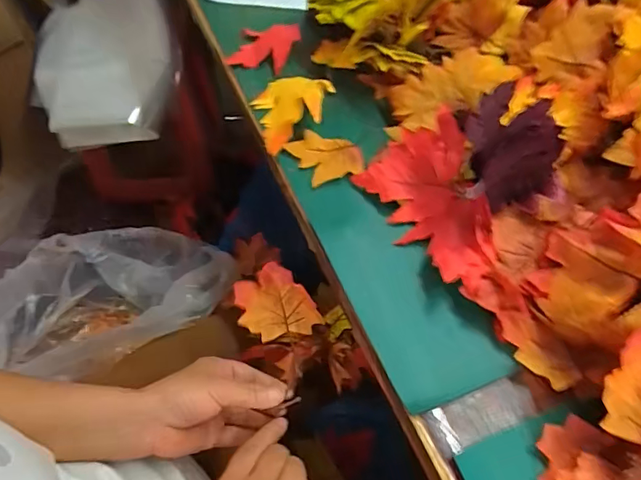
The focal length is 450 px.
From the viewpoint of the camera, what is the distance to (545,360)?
1.135ft

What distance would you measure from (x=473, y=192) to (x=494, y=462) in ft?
0.66

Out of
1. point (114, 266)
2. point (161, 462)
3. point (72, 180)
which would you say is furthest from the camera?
point (72, 180)

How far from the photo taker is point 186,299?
2.030 ft

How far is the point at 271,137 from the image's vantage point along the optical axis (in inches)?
18.64

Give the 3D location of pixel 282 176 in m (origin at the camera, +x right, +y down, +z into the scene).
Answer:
(-0.039, -0.065, 0.455)

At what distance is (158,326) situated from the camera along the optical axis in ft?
1.94

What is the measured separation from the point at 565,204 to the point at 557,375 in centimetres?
14.7

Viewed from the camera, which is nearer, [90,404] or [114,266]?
[90,404]

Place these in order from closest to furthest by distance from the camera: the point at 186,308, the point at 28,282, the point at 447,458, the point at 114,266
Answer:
the point at 447,458 < the point at 186,308 < the point at 28,282 < the point at 114,266

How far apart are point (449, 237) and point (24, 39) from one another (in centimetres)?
106.5

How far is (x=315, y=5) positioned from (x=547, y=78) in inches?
10.16

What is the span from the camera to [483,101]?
1.271 ft

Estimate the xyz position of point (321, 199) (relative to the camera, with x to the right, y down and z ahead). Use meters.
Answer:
(0.000, -0.040, 0.435)

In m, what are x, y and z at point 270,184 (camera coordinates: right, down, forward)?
(-0.124, -0.135, 1.083)

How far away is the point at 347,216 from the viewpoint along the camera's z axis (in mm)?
430

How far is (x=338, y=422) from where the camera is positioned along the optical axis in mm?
629

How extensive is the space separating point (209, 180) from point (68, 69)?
1.350 feet

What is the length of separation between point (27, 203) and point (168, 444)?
1.16 m

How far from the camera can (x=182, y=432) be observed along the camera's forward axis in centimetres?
36.0

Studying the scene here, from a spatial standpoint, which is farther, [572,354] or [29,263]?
[29,263]

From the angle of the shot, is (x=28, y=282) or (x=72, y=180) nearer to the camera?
(x=28, y=282)

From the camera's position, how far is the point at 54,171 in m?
1.19
